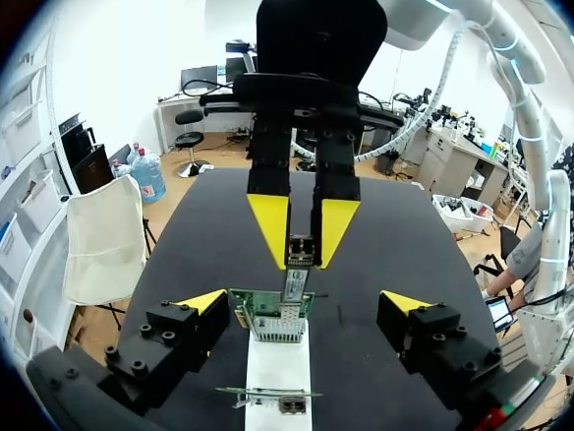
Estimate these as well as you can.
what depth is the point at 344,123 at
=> Around 5.1 inches.
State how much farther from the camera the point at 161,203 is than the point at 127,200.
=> Around 34.4 inches.
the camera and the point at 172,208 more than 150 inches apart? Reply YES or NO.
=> NO.
